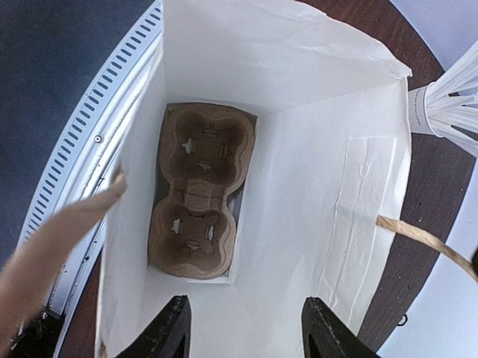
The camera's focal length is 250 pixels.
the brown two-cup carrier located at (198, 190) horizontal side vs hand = Left.
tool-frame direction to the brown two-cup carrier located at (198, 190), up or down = Down.
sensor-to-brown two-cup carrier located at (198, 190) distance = 29.7 cm.
